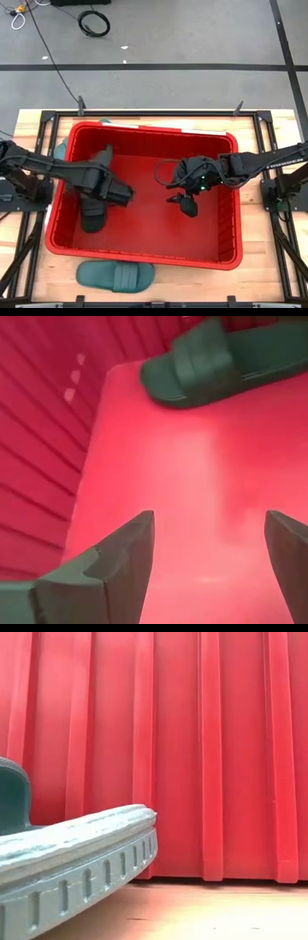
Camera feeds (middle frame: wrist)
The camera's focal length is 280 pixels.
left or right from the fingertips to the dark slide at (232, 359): right
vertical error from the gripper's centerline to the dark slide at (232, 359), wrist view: up 64 millimetres
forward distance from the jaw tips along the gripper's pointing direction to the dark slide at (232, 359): 215 millimetres
